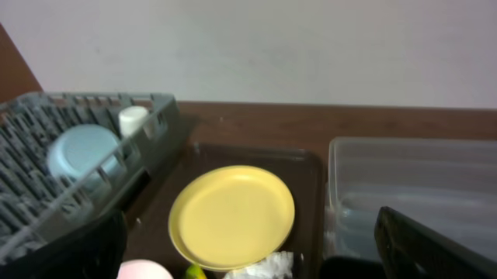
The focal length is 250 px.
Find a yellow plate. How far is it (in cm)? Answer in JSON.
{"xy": [231, 215], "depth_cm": 38.0}
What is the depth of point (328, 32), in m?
0.531
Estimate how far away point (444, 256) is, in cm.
6.0
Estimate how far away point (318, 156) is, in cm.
45.4
